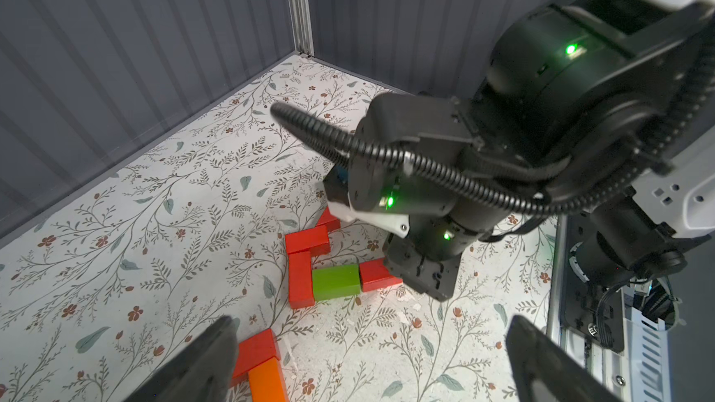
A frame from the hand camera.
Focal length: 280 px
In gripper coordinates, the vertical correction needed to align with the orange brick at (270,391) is 22.5 cm down.
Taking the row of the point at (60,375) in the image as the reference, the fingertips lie above it.
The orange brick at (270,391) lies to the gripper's left.
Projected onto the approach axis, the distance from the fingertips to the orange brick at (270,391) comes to 9.3 cm.
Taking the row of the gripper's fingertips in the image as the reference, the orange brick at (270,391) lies below it.
